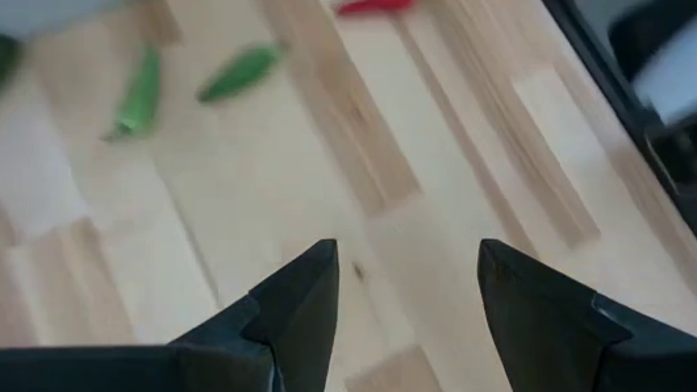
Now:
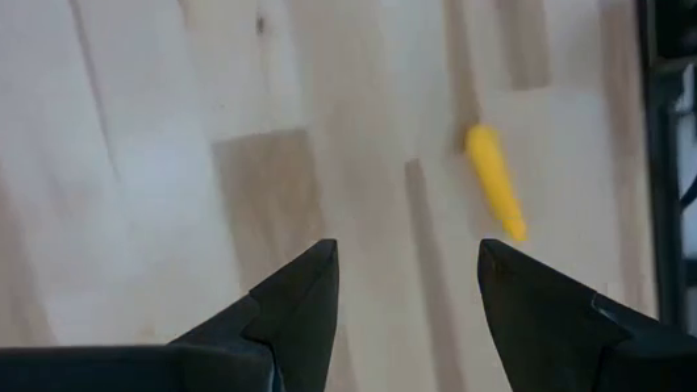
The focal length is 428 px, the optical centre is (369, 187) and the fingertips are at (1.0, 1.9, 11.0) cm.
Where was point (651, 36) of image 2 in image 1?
[665, 172]
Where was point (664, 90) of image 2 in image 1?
out of view
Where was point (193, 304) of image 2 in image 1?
out of view
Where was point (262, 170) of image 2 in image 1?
out of view
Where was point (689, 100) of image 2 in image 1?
out of view
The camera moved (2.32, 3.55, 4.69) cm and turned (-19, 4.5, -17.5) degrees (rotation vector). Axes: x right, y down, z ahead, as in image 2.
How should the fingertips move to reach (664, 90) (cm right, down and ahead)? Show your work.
Match in image 1: out of view, so can't triangulate
Estimated depth ~ 22.8 cm
Right of the camera ~ 15.9 cm
Down from the camera ~ -5.3 cm
From the fingertips = (right, down, depth) - fingertips = (15.9, -5.3, 22.8) - (1.0, 1.9, 11.0) = (14.9, -7.2, 11.8) cm
Between the fingers? no
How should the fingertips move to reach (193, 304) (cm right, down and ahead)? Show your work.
Match in image 1: out of view, so can't triangulate
Estimated depth ~ 20.5 cm
Right of the camera = (x - centre x) * depth / focal length = (193 - 369) * 20.5 / 428 = -8.4 cm
Down from the camera = (y - centre y) * depth / focal length = (304 - 187) * 20.5 / 428 = 5.6 cm
From the fingertips = (right, down, depth) - fingertips = (-8.4, 5.6, 20.5) - (1.0, 1.9, 11.0) = (-9.4, 3.7, 9.5) cm
Between the fingers? no
